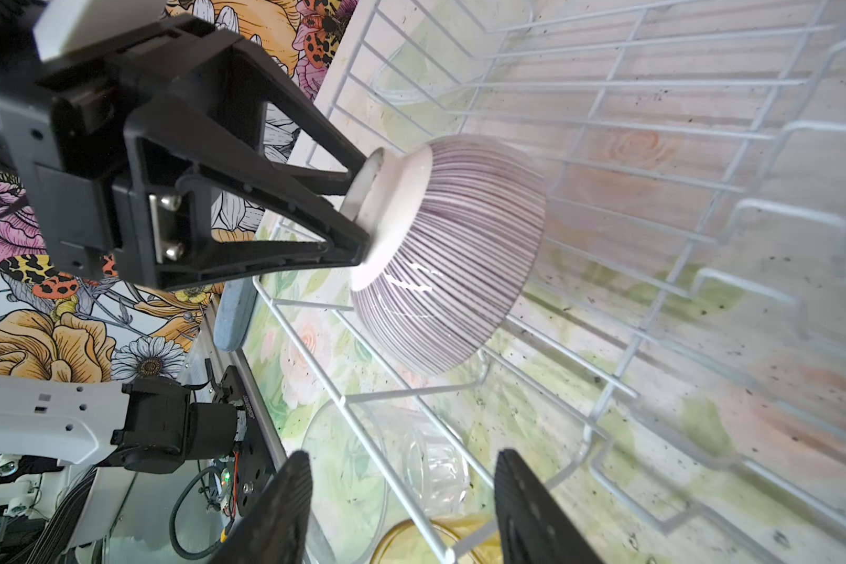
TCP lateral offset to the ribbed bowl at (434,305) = right 13 mm
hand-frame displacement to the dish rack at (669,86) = right 171 mm, up 83 mm, forward 182 mm
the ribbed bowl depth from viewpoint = 128 mm
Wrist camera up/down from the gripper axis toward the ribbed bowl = up
